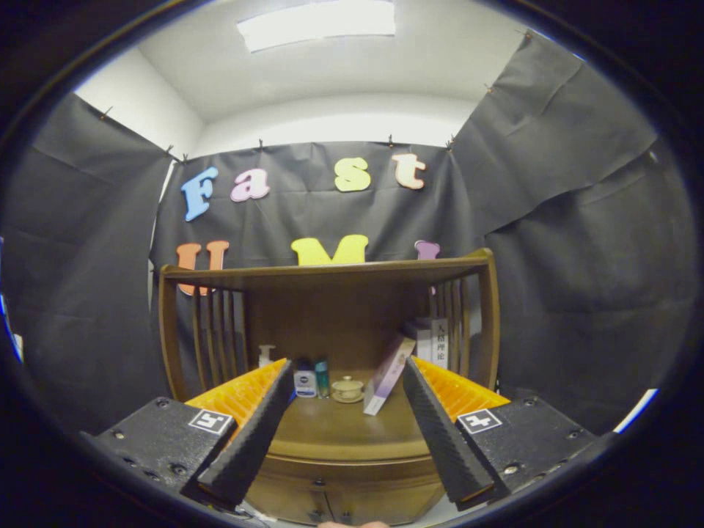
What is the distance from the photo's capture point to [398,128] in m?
1.409

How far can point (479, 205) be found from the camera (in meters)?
1.044

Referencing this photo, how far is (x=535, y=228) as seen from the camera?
2.235 feet

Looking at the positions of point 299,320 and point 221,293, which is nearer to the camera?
point 221,293

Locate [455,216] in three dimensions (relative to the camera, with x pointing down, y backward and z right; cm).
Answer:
(-28.5, -112.7, 54.1)

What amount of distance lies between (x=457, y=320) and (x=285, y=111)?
6.987 ft

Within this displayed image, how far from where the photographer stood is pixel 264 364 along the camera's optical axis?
21.45 inches

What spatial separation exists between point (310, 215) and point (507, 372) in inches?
47.95

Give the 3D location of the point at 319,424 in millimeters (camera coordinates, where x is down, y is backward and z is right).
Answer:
(412, -406, -73)

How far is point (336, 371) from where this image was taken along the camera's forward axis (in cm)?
60.9

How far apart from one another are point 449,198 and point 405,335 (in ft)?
3.160

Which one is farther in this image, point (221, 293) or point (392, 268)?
point (221, 293)

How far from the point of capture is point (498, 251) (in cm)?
91.4

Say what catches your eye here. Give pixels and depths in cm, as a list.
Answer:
- slim box (389, 375): 45.5 cm
- little jar (305, 381): 56.9 cm
- small pump bottle (266, 356): 55.6 cm
- wooden cabinet (330, 330): 62.9 cm
- lidded cup (347, 389): 52.3 cm
- counter (345, 433): 36.7 cm

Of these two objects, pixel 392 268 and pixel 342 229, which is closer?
pixel 392 268

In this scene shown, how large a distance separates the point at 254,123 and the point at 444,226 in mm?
1767

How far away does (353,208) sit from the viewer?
111.7 cm

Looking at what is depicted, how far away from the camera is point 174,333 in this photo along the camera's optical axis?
0.319 metres
